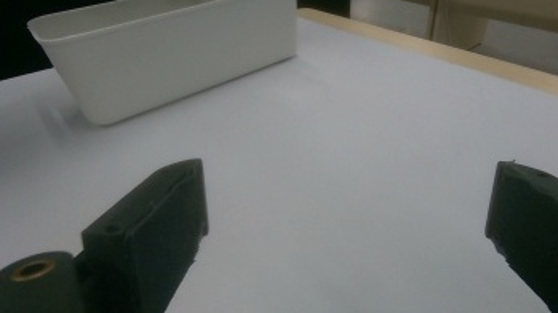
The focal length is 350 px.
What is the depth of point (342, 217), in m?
0.247
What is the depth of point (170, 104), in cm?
38.6
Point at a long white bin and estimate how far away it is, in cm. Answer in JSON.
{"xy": [141, 50], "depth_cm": 34.0}
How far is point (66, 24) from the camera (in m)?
0.373
